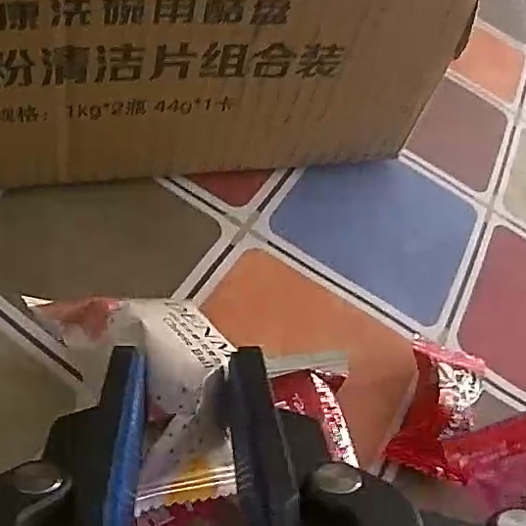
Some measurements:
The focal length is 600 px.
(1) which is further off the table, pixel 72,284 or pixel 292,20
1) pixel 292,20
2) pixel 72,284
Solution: 1
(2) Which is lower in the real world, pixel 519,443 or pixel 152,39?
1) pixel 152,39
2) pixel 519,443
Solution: 2
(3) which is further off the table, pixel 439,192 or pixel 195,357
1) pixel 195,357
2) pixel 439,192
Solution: 1
